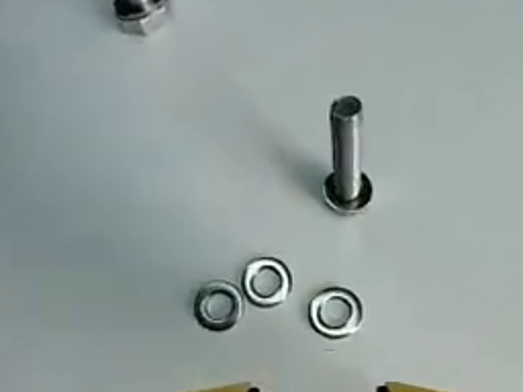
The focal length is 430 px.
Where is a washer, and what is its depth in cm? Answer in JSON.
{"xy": [325, 295], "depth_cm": 15.6}
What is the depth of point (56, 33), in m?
0.25
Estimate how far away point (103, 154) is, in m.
0.20
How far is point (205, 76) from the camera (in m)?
0.21
